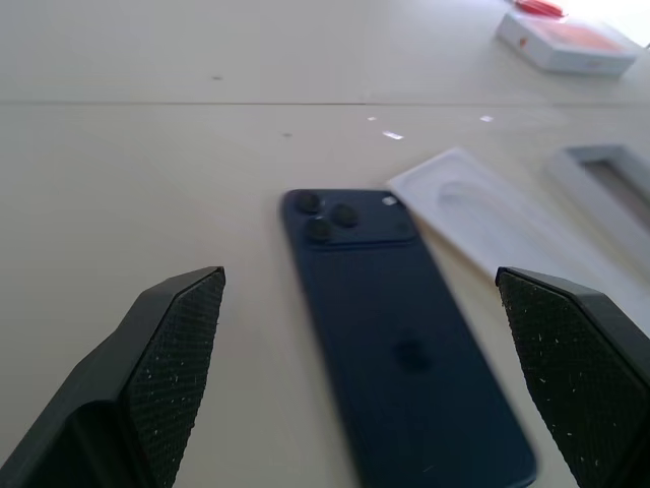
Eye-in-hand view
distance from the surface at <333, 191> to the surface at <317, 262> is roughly 5 centimetres
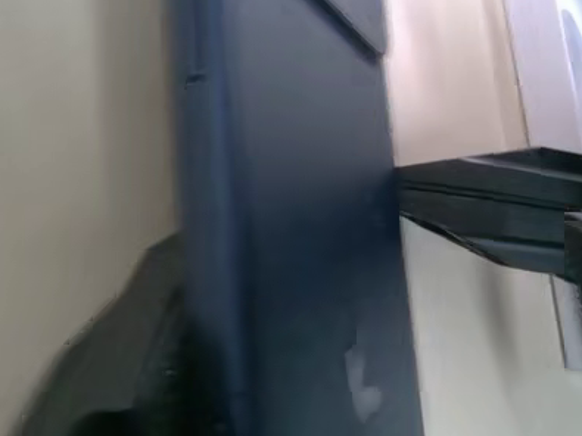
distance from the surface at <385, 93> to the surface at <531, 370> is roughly 12 centimetres
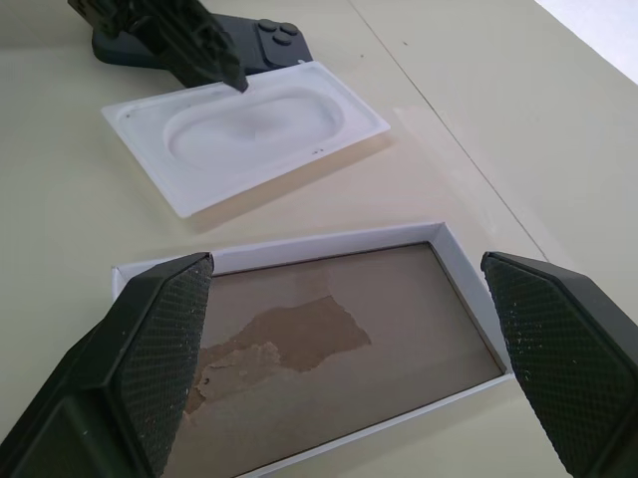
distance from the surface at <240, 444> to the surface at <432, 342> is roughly 11 centimetres
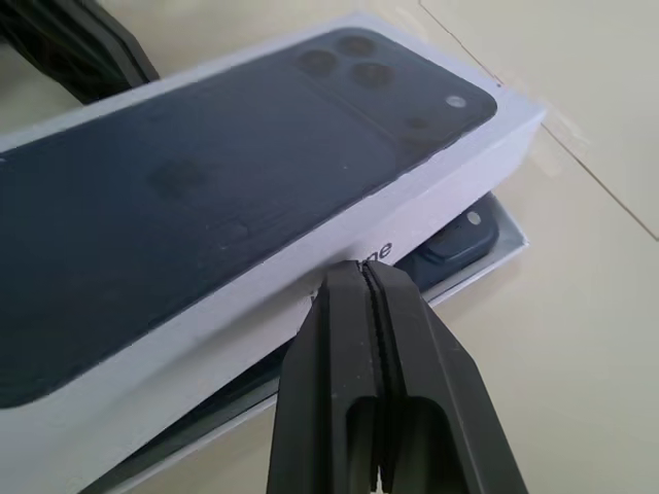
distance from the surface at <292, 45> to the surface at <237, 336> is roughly 11 centimetres
